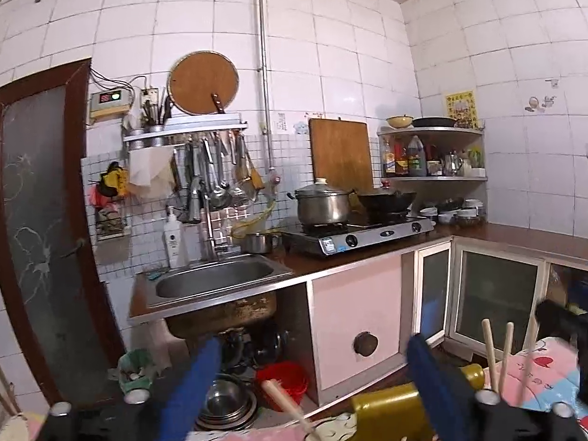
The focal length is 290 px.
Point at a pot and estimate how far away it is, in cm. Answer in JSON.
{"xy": [323, 204], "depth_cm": 122.4}
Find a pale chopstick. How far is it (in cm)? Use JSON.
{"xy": [273, 387], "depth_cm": 15.7}
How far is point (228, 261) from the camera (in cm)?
128.8
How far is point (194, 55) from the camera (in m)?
1.110
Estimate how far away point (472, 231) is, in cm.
148.9
